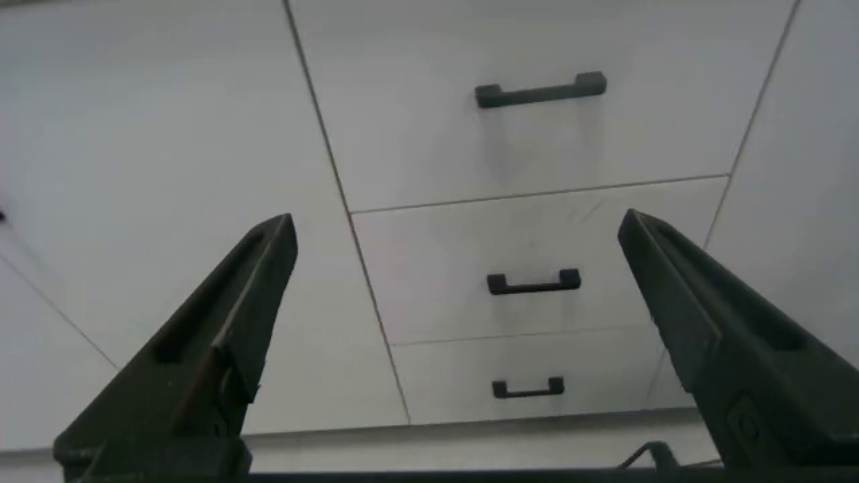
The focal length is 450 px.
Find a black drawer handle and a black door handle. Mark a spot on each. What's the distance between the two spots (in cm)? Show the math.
Black drawer handle: at (588, 86), depth ~ 33.6 cm
Black door handle: at (497, 281), depth ~ 48.7 cm
Offset in the image plane ~ 16.6 cm
Depth offset = 48.7 - 33.6 = 15.1 cm
Total distance = sqrt(offset in the image plane**2 + depth offset**2) = sqrt(16.6**2 + 15.1**2) = 22.4 cm
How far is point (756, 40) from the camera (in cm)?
33.3
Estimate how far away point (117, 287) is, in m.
0.500
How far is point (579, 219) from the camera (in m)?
0.443
